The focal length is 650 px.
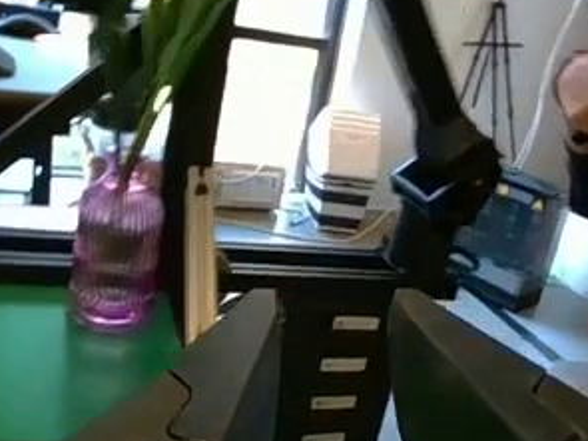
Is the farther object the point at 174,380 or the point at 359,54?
the point at 359,54

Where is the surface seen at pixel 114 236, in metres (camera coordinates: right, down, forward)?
(-0.133, 0.012, 0.474)

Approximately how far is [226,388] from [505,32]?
3.439 meters

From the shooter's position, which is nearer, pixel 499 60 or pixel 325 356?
pixel 325 356

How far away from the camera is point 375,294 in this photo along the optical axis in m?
0.644

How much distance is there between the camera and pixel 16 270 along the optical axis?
0.512 meters

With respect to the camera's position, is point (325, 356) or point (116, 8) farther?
point (325, 356)

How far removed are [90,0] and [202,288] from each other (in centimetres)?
22.2

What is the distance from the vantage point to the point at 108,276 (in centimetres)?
48.3

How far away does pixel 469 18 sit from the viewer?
10.286 ft

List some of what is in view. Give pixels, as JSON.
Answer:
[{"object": "pink glass vase", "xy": [114, 248]}]

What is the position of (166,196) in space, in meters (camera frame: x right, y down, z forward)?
(-0.102, -0.019, 0.510)

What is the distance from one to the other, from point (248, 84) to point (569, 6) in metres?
1.583

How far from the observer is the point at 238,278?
0.578 meters

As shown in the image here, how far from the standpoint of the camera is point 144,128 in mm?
462

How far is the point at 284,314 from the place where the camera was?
0.612 meters

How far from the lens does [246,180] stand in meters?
2.828

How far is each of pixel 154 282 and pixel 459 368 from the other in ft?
1.499
